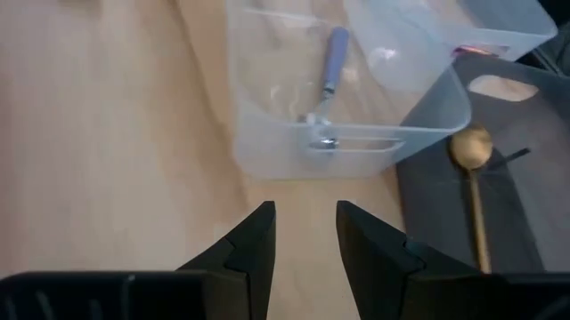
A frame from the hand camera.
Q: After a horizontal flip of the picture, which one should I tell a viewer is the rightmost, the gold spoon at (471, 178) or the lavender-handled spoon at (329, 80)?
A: the lavender-handled spoon
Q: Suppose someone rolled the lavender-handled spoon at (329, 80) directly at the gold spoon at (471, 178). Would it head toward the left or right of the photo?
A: right
